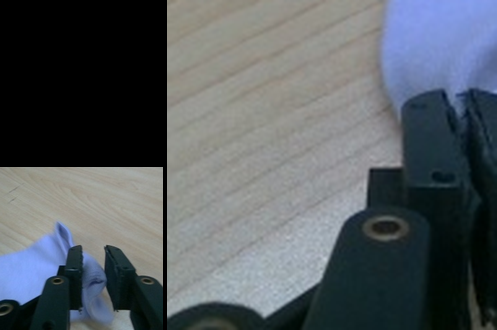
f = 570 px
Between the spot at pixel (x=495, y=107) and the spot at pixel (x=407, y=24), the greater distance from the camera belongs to the spot at pixel (x=407, y=24).
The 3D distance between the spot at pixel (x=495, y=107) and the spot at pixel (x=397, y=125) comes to 3.1 cm.
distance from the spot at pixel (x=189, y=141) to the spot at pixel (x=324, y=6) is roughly 4.4 cm
